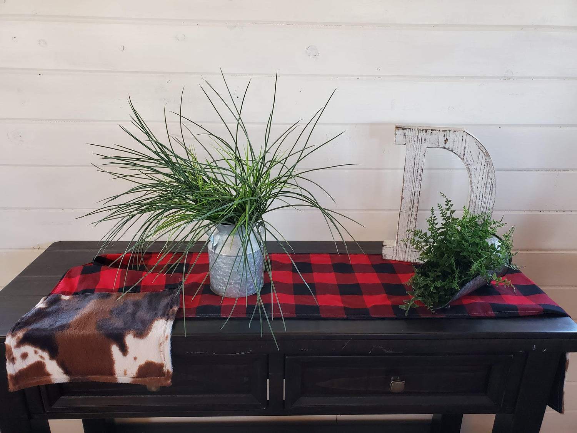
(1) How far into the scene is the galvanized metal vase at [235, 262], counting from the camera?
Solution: 1.122 meters, roughly.
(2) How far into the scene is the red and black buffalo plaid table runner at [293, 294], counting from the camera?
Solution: 1.262 meters, roughly.
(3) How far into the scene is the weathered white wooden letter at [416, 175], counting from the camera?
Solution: 1.384 meters, roughly.
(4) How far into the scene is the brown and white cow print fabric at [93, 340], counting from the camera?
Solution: 1.139 meters, roughly.
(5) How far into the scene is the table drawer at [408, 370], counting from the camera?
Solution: 1.218 meters, roughly.
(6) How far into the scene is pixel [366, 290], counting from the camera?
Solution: 1.294 meters, roughly.
